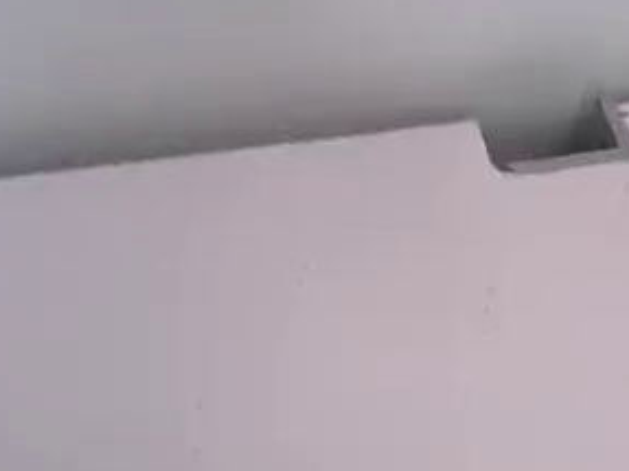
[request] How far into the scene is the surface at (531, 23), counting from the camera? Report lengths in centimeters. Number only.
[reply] 37.0
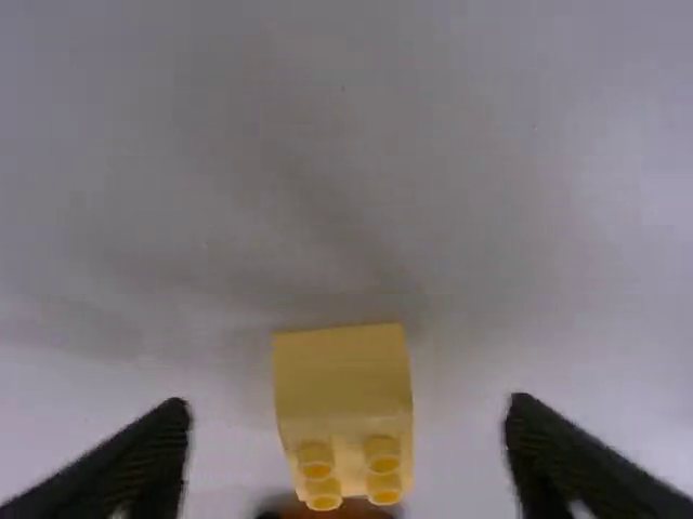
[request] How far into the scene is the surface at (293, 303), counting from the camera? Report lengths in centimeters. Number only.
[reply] 10.0
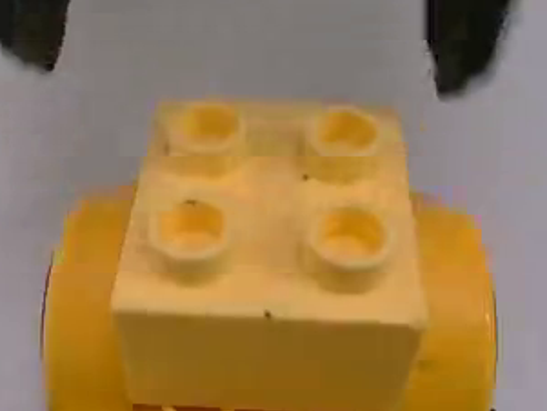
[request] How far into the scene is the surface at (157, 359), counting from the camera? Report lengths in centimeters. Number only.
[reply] 7.6
